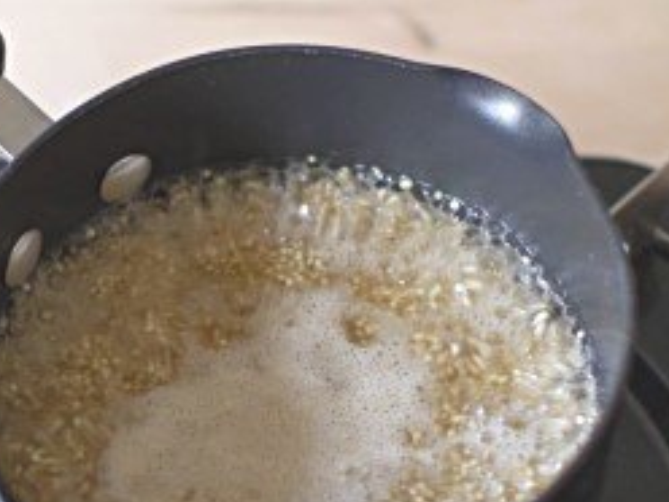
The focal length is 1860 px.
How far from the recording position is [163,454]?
61cm

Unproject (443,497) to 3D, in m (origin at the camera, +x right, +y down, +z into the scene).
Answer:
(0.04, 0.08, 0.61)

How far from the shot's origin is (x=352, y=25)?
896mm

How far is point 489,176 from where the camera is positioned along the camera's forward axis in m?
0.65

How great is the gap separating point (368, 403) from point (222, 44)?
0.30 metres

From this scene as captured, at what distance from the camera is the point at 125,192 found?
0.67m

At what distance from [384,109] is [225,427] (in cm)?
13

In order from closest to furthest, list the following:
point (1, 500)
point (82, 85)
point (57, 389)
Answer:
point (1, 500)
point (57, 389)
point (82, 85)

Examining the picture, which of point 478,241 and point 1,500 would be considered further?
point 478,241

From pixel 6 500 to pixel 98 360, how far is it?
0.37 feet

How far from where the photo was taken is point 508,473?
611 mm

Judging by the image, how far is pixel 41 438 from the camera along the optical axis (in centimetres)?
62

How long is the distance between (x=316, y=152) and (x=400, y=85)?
53 mm

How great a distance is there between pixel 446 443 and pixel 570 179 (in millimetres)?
96

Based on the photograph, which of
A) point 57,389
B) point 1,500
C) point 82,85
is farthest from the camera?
point 82,85

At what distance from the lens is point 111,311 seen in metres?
0.66

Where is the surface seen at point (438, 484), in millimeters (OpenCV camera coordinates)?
(34, 76, 609)

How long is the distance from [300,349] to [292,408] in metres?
0.03

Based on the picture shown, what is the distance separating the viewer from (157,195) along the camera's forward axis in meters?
0.68

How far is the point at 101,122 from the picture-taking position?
24.9 inches

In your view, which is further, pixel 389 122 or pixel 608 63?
pixel 608 63

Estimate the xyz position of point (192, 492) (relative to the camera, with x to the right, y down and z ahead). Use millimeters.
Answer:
(-46, 79, 606)
